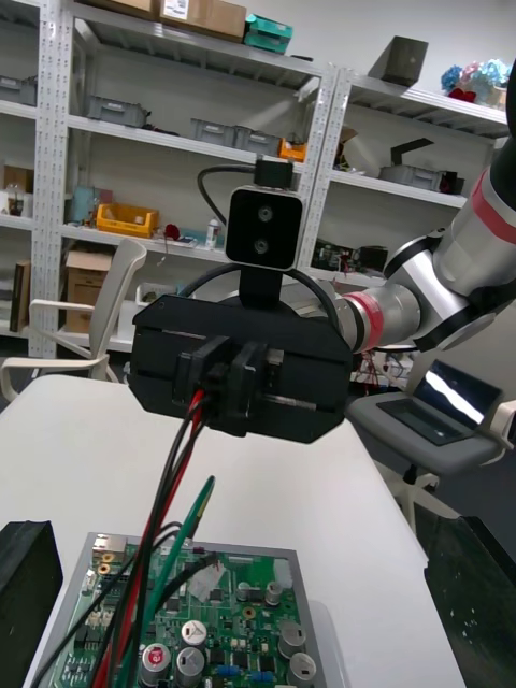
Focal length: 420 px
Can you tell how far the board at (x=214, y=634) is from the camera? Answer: Estimated at 0.30 meters.
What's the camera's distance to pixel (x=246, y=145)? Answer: About 2.36 meters from the camera.
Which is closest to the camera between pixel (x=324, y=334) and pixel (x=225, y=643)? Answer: Pixel (x=324, y=334) is closest.
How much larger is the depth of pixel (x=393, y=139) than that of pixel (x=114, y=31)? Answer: Pixel (x=393, y=139) sits 0.55 meters further back.
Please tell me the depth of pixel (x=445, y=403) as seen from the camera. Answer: Roughly 1.72 meters from the viewpoint.
